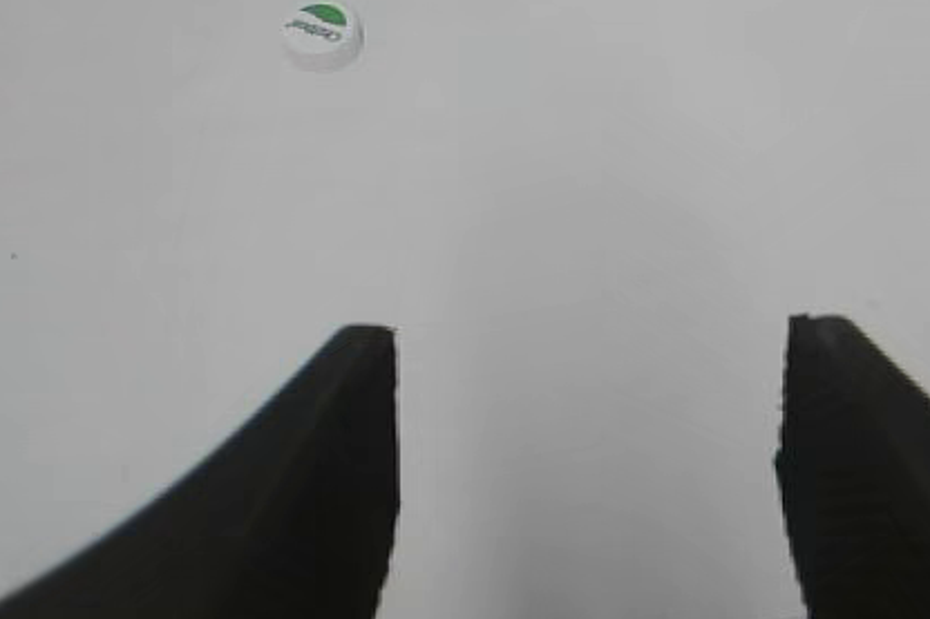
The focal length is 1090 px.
**How far in front of the end effector tip, along its axis, is the cap located at x=320, y=32? Answer in a sentence.**
The forward offset of the cap located at x=320, y=32 from the gripper's fingertips along the gripper's axis is 32.9 centimeters.

**Could you tell me how far to the left or right the cap located at x=320, y=32 is from the fingers? Answer in a sentence.**
In the left-right direction, the cap located at x=320, y=32 is displaced from the claw by 10.5 centimeters to the left.

